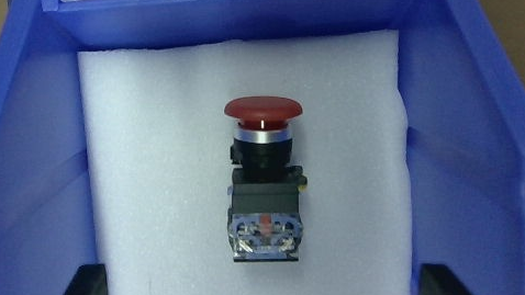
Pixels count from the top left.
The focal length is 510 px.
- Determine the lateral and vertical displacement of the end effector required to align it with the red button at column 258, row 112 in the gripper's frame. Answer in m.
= right 0.001, then up 0.039
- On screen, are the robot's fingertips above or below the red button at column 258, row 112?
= below
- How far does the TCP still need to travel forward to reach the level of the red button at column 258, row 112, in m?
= 0.082
